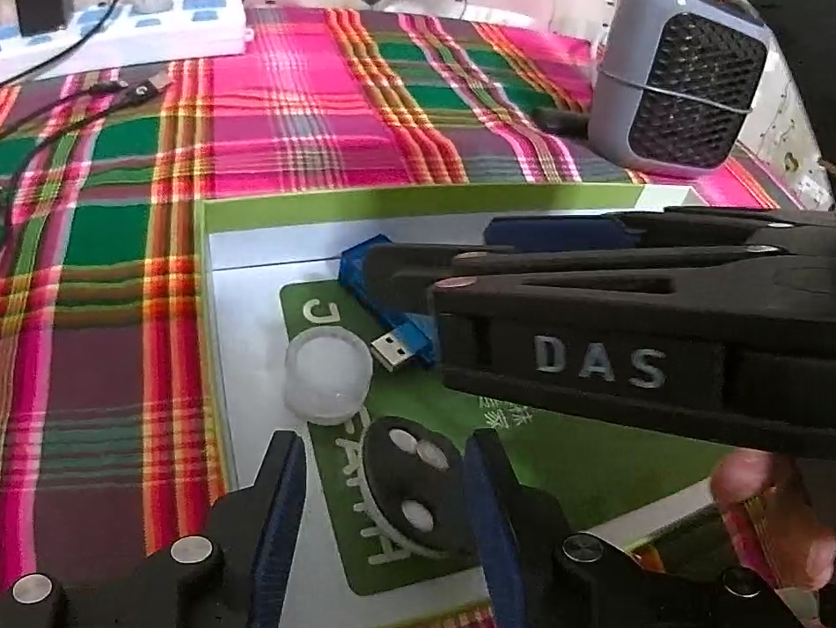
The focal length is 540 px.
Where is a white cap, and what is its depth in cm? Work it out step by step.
Position in the image: (325, 365)
Edge pixels: (326, 425), (329, 326)
Size in the image = √((329 - 326)² + (425 - 326)²) = 99 px
True size ≈ 3.1 cm
Distance = focal length · true size / size in the image = 540 · 3.1 / 99 = 16.9 cm
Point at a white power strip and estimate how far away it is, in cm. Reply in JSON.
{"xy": [197, 26], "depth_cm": 32.2}
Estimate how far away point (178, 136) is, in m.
0.27
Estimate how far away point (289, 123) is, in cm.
28.7
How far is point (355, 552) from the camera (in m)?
0.14
